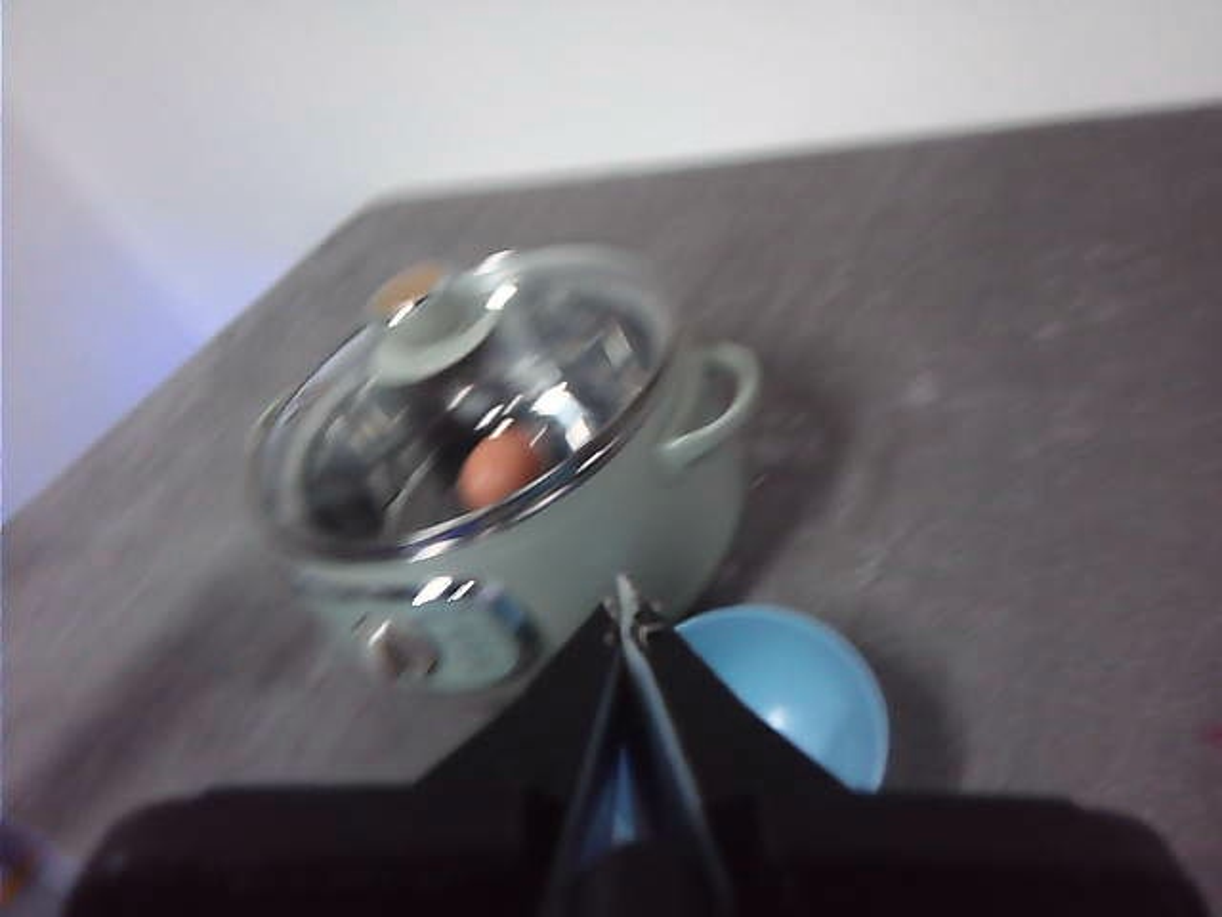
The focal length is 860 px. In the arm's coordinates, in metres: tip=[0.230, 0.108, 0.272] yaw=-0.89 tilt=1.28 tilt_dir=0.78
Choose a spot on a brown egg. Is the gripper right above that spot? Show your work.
Brown egg: pixel (506, 465)
Spot straight below the gripper: below the picture
Error right in the picture ≈ -0.119 m
Error up in the picture ≈ 0.277 m
Picture right, in the arm's axes = (cos(yaw), sin(yaw)) = (cos(-0.89), sin(-0.89)) = (0.629, -0.777)
Picture up, in the arm's axes = (-sin(yaw), cos(yaw)) = (0.777, 0.629)
Move = error right × picture right + error up × picture up = -0.119 × (0.629, -0.777) + 0.277 × (0.777, 0.629) = (0.140, 0.267) m
Target = tip + move = (0.230, 0.108) + (0.140, 0.267) = (0.370, 0.375) m
Length of the move = √(0.140² + 0.267²) = 0.301 m
Lined up (within 0.02 m)? 0.301 ≥ 0.02, so no
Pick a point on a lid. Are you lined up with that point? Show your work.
Lid: pixel (468, 392)
Spot straight below the gripper: below the picture
Error right in the picture ≈ -0.151 m
Error up in the picture ≈ 0.350 m
Picture right, in the arm's axes = (cos(yaw), sin(yaw)) = (cos(-0.89), sin(-0.89)) = (0.629, -0.777)
Picture up, in the arm's axes = (-sin(yaw), cos(yaw)) = (0.777, 0.629)
Move = error right × picture right + error up × picture up = -0.151 × (0.629, -0.777) + 0.350 × (0.777, 0.629) = (0.177, 0.337) m
Target = tip + move = (0.230, 0.108) + (0.177, 0.337) = (0.407, 0.445) m
Length of the move = √(0.177² + 0.337²) = 0.381 m
Lined up (within 0.02 m)? 0.381 ≥ 0.02, so no
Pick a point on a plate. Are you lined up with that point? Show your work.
Plate: pixel (793, 690)
Spot straight below the gripper: below the picture
Error right in the picture ≈ 0.010 m
Error up in the picture ≈ 0.148 m
Picture right, in the arm's axes = (cos(yaw), sin(yaw)) = (cos(-0.89), sin(-0.89)) = (0.629, -0.777)
Picture up, in the arm's axes = (-sin(yaw), cos(yaw)) = (0.777, 0.629)
Move = error right × picture right + error up × picture up = 0.010 × (0.629, -0.777) + 0.148 × (0.777, 0.629) = (0.121, 0.085) m
Target = tip + move = (0.230, 0.108) + (0.121, 0.085) = (0.351, 0.193) m
Length of the move = √(0.121² + 0.085²) = 0.148 m
Lined up (within 0.02 m)? 0.148 ≥ 0.02, so no
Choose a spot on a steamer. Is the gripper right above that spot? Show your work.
Steamer: pixel (575, 518)
Spot straight below the gripper: below the picture
Error right in the picture ≈ -0.062 m
Error up in the picture ≈ 0.182 m
Picture right, in the arm's axes = (cos(yaw), sin(yaw)) = (cos(-0.89), sin(-0.89)) = (0.629, -0.777)
Picture up, in the arm's axes = (-sin(yaw), cos(yaw)) = (0.777, 0.629)
Move = error right × picture right + error up × picture up = -0.062 × (0.629, -0.777) + 0.182 × (0.777, 0.629) = (0.102, 0.163) m
Target = tip + move = (0.230, 0.108) + (0.102, 0.163) = (0.332, 0.271) m
Length of the move = √(0.102² + 0.163²) = 0.192 m
Lined up (within 0.02 m)? 0.192 ≥ 0.02, so no
